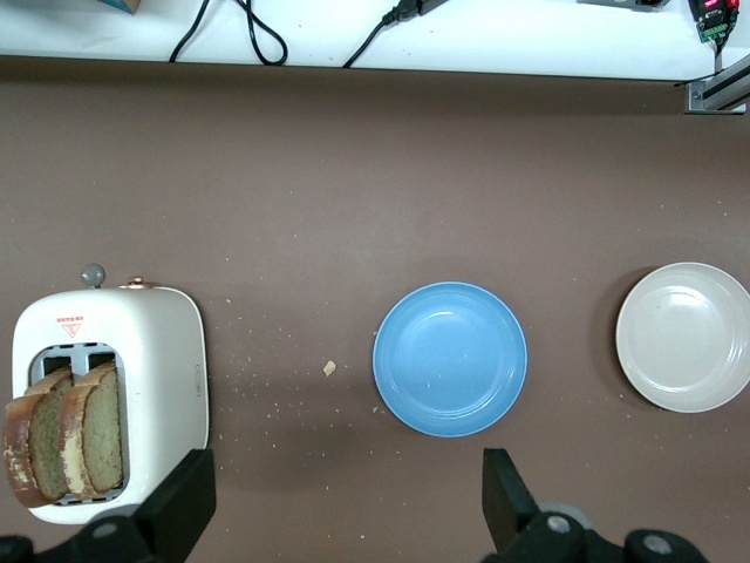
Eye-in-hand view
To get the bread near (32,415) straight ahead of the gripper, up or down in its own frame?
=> down
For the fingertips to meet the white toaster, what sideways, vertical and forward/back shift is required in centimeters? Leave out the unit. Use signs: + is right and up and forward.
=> -21.9, 0.1, 27.4
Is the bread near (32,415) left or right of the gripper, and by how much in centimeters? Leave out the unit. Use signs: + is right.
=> -27.7
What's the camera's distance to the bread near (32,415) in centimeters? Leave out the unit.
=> 37.2
